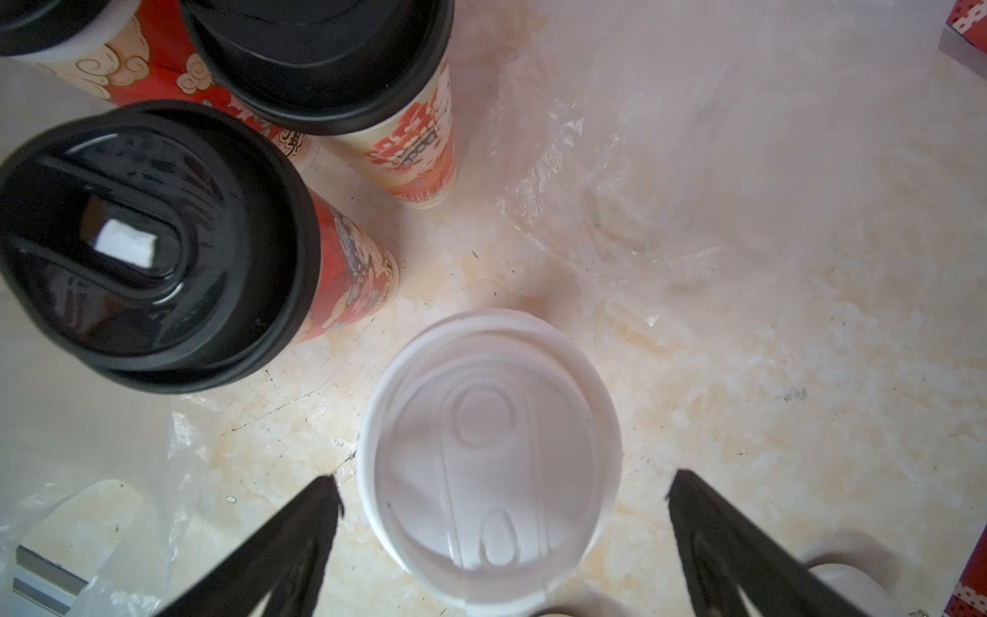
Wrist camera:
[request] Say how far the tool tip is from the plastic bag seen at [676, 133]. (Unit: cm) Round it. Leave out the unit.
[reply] 31
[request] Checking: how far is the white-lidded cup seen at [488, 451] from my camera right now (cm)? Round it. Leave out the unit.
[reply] 11
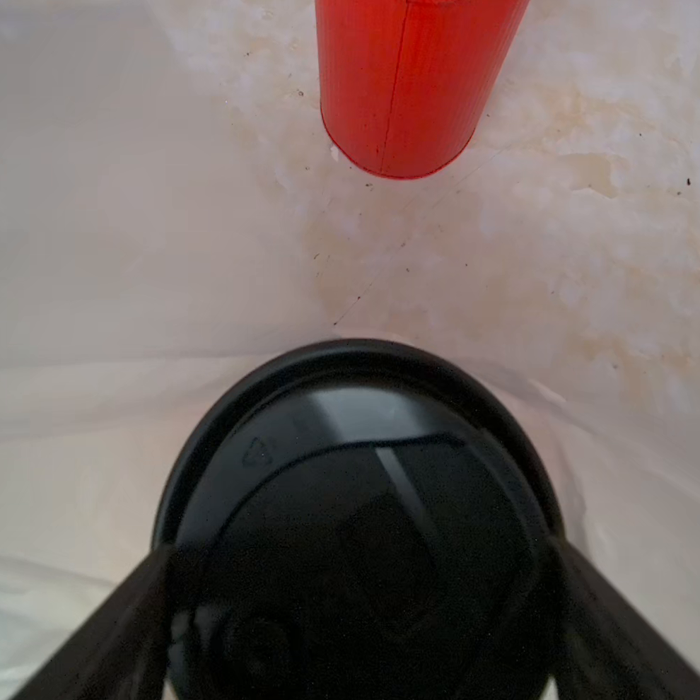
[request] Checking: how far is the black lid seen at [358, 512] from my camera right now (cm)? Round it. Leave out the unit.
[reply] 10
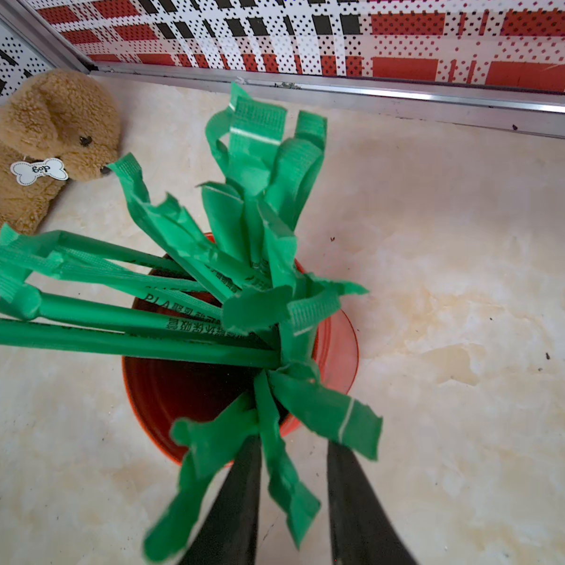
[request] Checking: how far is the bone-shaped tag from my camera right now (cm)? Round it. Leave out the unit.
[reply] 38
